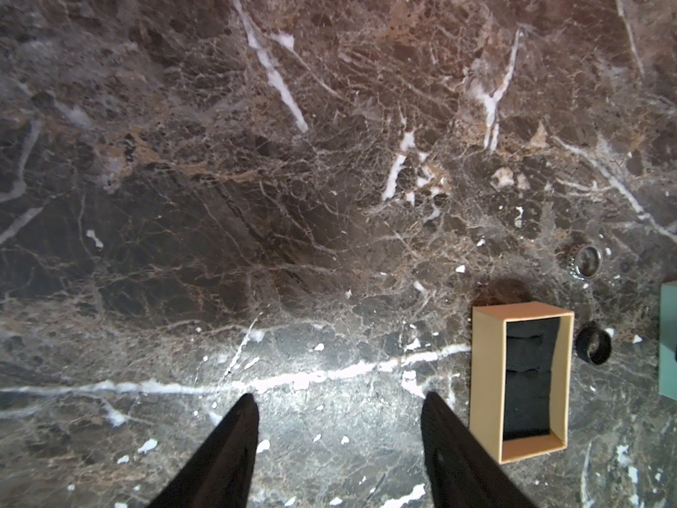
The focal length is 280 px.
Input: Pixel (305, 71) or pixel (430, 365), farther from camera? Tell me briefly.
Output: Of pixel (305, 71) and pixel (430, 365), the camera is farther from pixel (430, 365).
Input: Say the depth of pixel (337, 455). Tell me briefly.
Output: The camera sees pixel (337, 455) at a depth of 6.5 inches.
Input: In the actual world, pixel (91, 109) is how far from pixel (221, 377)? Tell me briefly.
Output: Going straight from pixel (91, 109) to pixel (221, 377) covers 5.1 inches.
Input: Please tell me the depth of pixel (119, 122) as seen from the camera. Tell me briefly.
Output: In this image, the depth of pixel (119, 122) is roughly 5.0 inches.
